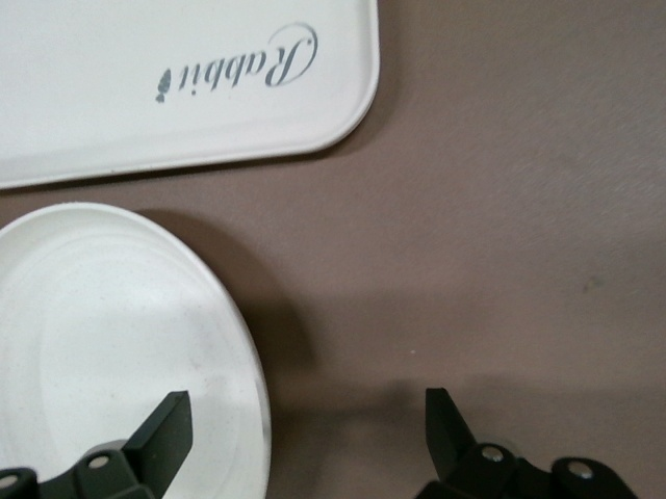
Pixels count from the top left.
<question>How far in the gripper's pointing direction does the plate seen at (105, 344) lie beyond the fingertips? Tell me briefly.</question>
<answer>It's 0.043 m.</answer>
<question>For a straight-on approach to the plate seen at (105, 344), what lateral and vertical repositioning does the gripper need first? Tell me briefly.</question>
<answer>The move is 0.107 m to the left and 0.007 m up.</answer>
